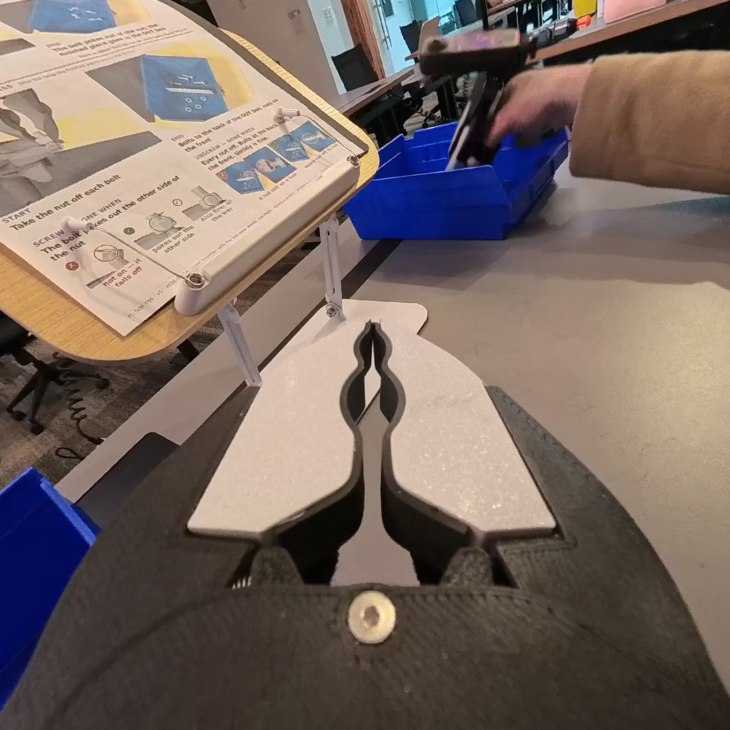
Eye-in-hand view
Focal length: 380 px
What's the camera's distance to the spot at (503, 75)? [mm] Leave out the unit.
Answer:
425
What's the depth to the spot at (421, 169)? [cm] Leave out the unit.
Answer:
70.1
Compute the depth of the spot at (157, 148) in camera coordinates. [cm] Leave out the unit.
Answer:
29.5
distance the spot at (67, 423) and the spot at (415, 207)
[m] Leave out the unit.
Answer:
2.500
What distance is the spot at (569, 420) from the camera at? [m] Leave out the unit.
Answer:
0.276
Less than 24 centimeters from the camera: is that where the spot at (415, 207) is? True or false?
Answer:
false
